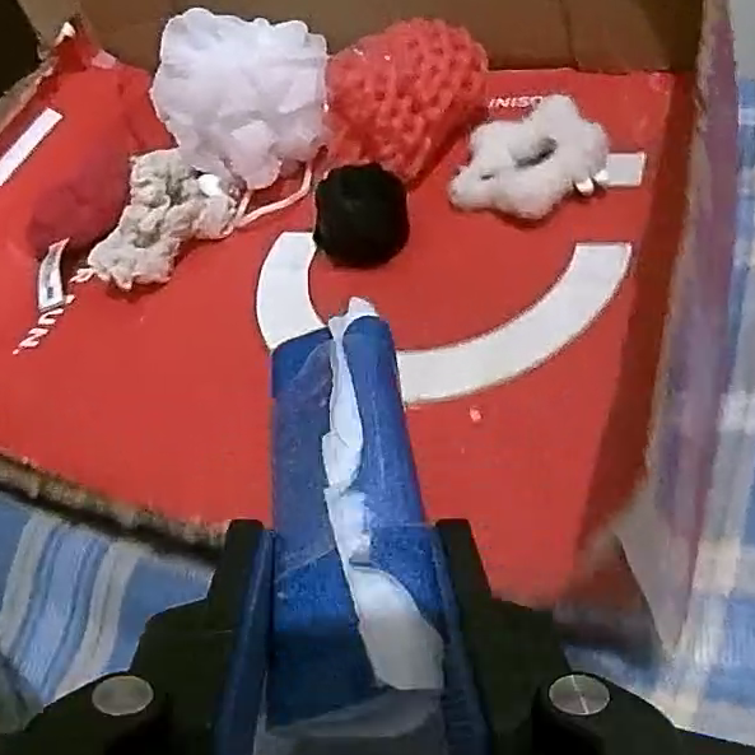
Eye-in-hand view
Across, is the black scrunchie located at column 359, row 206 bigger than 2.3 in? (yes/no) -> no
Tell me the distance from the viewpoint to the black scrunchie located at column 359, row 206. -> 10.5 in
